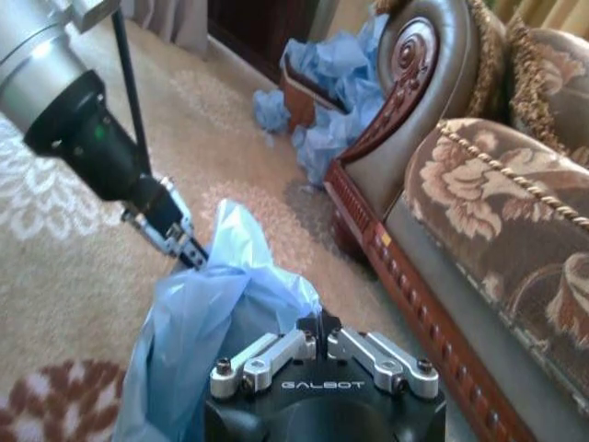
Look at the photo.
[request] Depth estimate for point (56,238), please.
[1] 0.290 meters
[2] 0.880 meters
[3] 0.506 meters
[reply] [3]
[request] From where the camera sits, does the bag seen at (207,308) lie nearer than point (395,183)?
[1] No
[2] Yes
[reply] [2]
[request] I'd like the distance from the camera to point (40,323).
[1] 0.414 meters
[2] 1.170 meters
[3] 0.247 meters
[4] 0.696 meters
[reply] [1]
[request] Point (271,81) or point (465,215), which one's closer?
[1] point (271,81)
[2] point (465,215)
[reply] [2]
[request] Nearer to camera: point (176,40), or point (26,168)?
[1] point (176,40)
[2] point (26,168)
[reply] [2]
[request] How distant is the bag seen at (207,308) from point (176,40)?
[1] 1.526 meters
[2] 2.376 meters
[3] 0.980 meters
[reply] [1]
